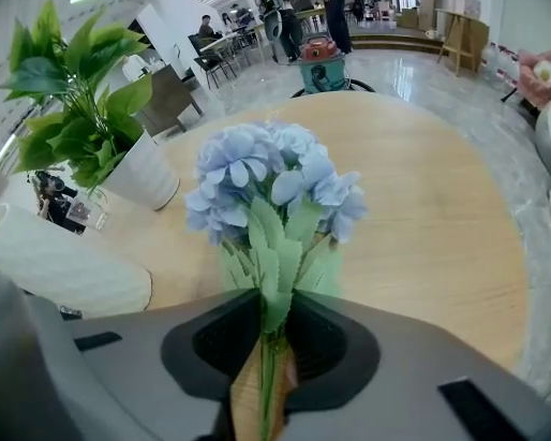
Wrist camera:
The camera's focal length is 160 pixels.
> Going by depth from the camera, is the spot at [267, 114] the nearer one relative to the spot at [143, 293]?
No
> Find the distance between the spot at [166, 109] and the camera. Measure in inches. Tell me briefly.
I'd estimate 54.7 inches.
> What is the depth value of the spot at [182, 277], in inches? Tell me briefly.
Roughly 6.5 inches from the viewpoint.
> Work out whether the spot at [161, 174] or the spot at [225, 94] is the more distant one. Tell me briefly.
the spot at [225, 94]
